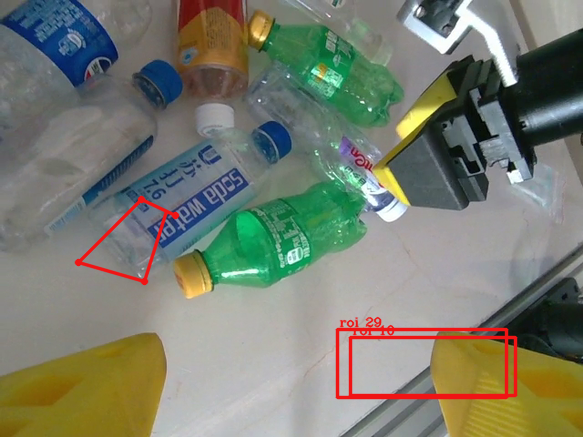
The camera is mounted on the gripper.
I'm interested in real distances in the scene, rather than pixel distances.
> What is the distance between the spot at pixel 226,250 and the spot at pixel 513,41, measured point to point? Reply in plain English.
The straight-line distance between the spot at pixel 226,250 and the spot at pixel 513,41 is 0.219 metres.
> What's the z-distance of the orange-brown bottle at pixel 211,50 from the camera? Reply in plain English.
The estimated depth of the orange-brown bottle at pixel 211,50 from the camera is 0.266 metres.
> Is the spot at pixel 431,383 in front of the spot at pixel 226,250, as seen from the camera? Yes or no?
No.
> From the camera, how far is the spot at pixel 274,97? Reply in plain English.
The depth of the spot at pixel 274,97 is 0.299 metres.
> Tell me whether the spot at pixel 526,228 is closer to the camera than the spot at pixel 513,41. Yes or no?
No.
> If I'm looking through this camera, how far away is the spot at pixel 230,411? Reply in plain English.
The spot at pixel 230,411 appears at a camera distance of 0.275 metres.
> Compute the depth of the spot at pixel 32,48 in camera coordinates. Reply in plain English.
The distance between the camera and the spot at pixel 32,48 comes out to 0.211 metres.
